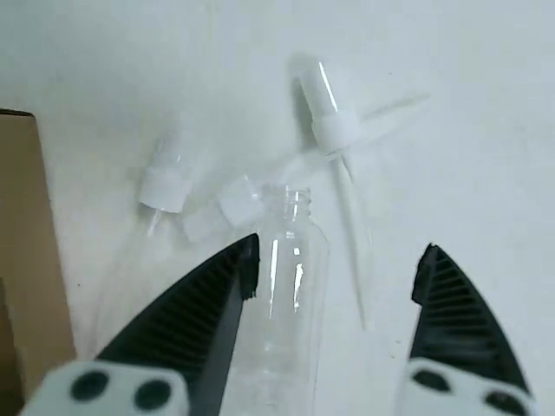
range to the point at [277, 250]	22 centimeters
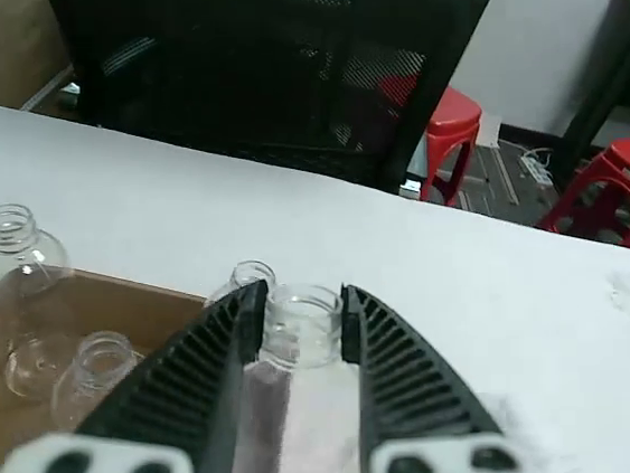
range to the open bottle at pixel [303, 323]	13 centimeters
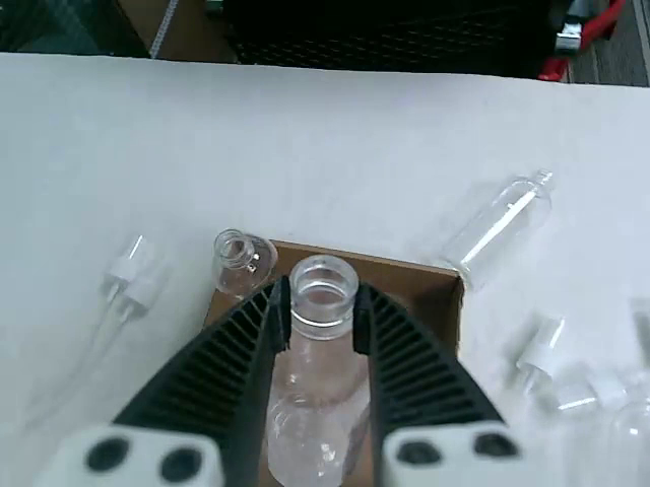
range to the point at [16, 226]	41 centimeters
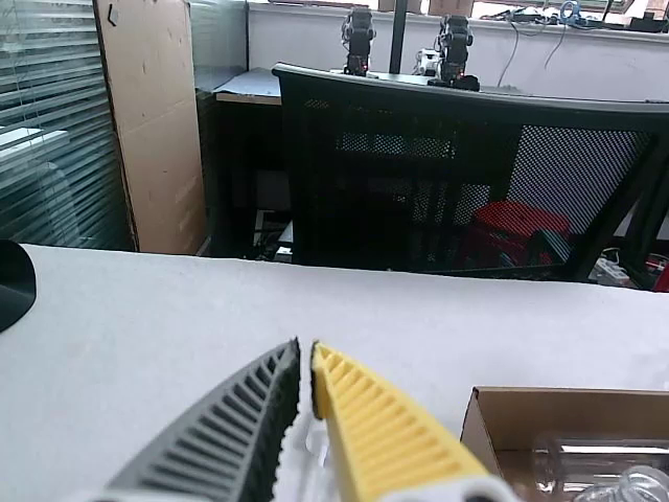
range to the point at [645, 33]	191 centimeters
